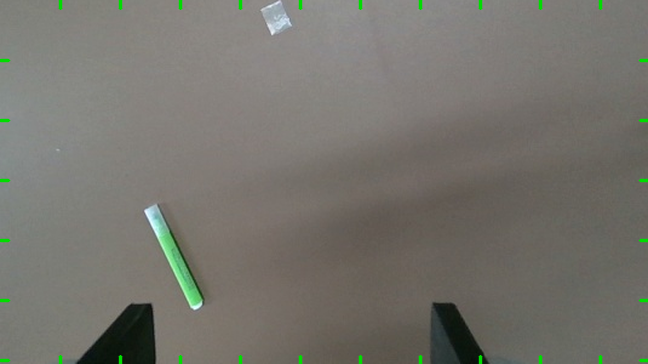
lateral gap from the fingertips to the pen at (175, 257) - Left 6.4 in.
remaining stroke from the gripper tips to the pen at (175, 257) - 14.6 in.
